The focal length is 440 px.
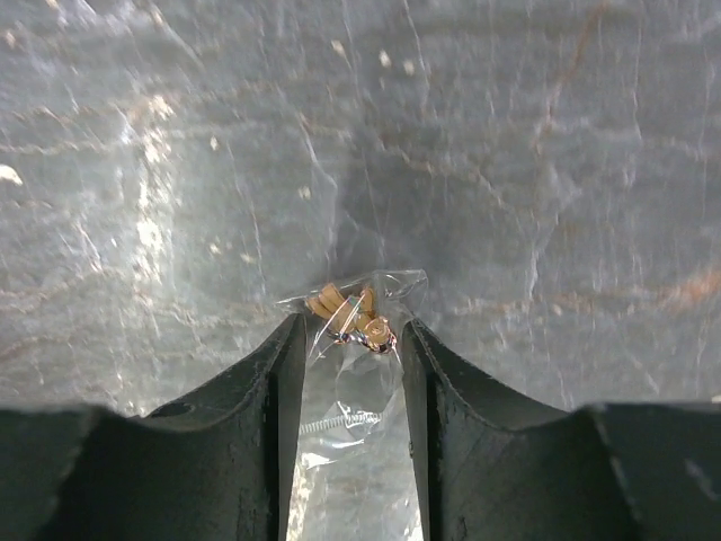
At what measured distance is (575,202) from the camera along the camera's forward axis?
142 millimetres

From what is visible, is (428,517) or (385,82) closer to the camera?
(428,517)

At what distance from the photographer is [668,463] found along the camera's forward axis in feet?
0.103

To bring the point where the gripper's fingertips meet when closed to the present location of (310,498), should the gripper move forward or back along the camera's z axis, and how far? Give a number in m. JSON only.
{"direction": "forward", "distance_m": 0.033}

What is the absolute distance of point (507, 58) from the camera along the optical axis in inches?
4.95

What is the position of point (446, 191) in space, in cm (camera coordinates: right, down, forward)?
(2.8, -2.5, 13.9)

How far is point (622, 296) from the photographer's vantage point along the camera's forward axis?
15.6cm

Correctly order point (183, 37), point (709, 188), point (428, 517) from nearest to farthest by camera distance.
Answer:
point (428, 517), point (183, 37), point (709, 188)

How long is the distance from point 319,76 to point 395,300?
0.075m

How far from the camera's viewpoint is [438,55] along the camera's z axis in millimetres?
125

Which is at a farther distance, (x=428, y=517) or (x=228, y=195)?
(x=228, y=195)

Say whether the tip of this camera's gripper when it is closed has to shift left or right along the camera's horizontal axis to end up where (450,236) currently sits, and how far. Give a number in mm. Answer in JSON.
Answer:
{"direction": "right", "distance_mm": 32}

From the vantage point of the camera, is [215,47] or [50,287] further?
[50,287]

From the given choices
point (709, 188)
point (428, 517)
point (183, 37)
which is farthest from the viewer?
point (709, 188)

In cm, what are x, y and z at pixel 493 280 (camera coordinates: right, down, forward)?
(4.6, 0.3, 15.1)

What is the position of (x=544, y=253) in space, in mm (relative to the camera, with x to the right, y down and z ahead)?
(63, -6, 148)

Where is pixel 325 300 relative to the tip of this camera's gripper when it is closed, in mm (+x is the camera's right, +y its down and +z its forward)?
(-9, -8, 0)

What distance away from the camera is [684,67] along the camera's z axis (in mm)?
129

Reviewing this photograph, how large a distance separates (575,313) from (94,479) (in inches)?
6.18

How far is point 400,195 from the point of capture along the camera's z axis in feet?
0.455

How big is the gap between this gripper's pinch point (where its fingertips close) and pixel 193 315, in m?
0.054

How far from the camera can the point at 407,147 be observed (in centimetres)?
13.3

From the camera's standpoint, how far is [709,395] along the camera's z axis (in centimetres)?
17.4

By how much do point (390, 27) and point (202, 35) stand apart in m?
0.052

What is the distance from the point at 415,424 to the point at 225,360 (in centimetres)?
7.5

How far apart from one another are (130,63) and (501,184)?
114 millimetres
